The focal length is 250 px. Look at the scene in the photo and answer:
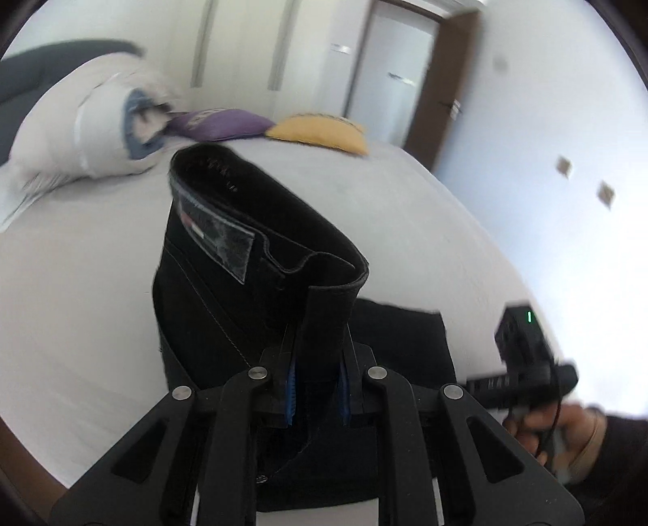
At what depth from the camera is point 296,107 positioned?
1953 millimetres

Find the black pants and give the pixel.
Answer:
(259, 283)

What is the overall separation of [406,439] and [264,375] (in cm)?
5.0

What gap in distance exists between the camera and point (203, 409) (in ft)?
0.20

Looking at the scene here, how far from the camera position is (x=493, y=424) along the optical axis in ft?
0.15

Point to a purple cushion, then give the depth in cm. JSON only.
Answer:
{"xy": [223, 124], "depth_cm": 83.8}

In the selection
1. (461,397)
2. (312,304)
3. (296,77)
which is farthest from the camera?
(296,77)

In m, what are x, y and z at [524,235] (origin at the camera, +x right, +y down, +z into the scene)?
(1.482, -0.218, 1.377)

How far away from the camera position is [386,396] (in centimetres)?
6.6

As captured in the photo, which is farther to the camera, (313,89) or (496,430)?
(313,89)

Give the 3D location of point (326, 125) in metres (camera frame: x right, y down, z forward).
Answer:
(0.024, -0.624, 1.000)

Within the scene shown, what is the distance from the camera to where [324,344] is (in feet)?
0.29

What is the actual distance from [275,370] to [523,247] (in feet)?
6.47

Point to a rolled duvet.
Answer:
[85,134]

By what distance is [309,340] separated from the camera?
8.8 cm

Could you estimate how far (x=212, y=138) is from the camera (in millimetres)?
809

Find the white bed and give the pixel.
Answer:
[81, 283]

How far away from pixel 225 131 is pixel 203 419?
1.02m

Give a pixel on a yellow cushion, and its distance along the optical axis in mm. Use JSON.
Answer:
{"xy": [324, 132], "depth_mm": 988}

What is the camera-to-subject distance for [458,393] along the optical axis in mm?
64
